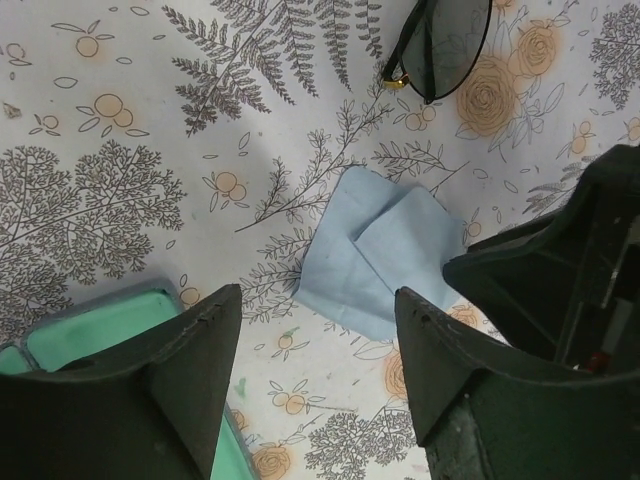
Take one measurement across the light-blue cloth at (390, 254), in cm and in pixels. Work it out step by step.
Actual size ≈ 9.1 cm
Edge pixels: (356, 331), (421, 188)
Size in the image = √((421 − 356)² + (331 − 188)²) = 157 px
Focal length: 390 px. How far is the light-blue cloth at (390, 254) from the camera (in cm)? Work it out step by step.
Depth = focal length × actual size ÷ size in the image = 390 × 9.1 ÷ 157 = 22.6 cm
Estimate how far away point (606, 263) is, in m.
0.12
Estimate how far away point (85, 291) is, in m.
0.18
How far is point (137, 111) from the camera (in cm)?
17.4
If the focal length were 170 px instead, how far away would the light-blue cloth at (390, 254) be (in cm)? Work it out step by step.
Depth = focal length × actual size ÷ size in the image = 170 × 9.1 ÷ 157 = 9.9 cm
